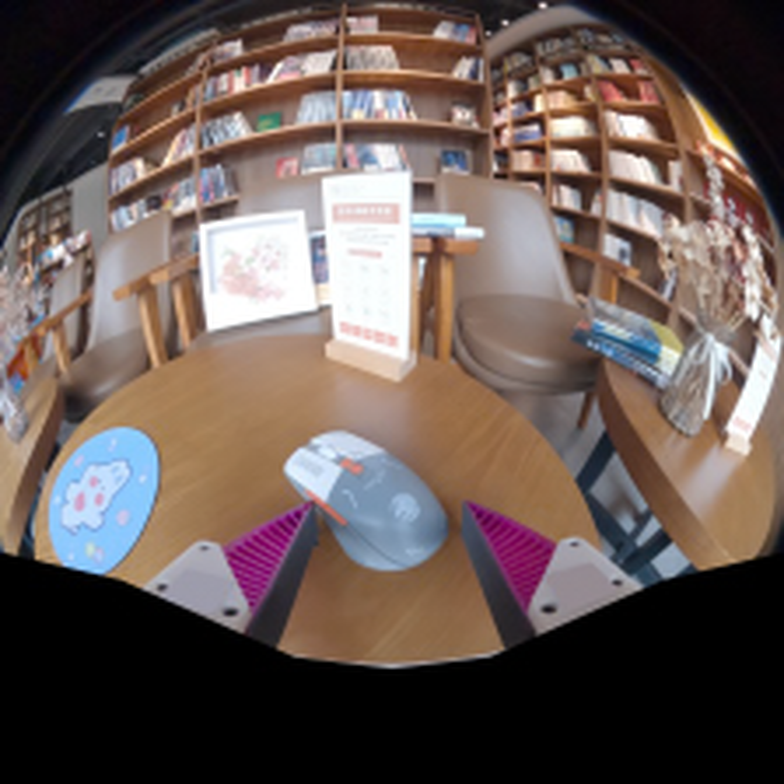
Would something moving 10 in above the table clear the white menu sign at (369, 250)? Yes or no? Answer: Yes
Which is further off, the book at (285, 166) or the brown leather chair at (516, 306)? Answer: Of the book at (285, 166) and the brown leather chair at (516, 306), the one sitting further away is the book.
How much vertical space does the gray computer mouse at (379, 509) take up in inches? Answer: In this pose, the height of the gray computer mouse at (379, 509) is 1.3 in.
